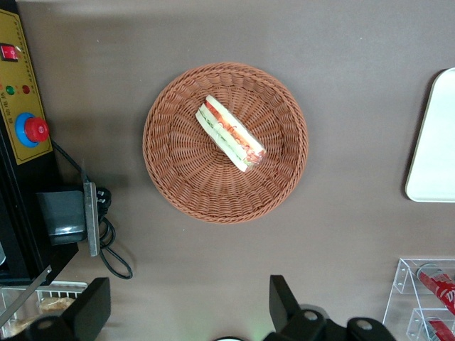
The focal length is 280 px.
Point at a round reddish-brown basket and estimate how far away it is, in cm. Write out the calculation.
Position in the image: (171, 171)
Endpoints: (143, 143), (308, 143)
Size in pixels = 308 − 143 = 165 px
Physical size ≈ 29.0 cm
Depth = focal length × physical size ÷ size in pixels = 280 × 29.0 ÷ 165 = 49.2 cm
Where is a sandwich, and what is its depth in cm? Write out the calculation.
Position in the image: (229, 132)
Endpoints: (216, 144), (240, 122)
Size in pixels = √((240 − 216)² + (144 − 122)²) = 33 px
Physical size ≈ 5.2 cm
Depth = focal length × physical size ÷ size in pixels = 280 × 5.2 ÷ 33 = 44.1 cm
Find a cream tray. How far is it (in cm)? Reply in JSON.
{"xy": [434, 142], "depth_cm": 54.4}
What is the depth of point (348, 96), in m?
0.52
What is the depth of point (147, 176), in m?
0.56
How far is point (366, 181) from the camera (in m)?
0.57
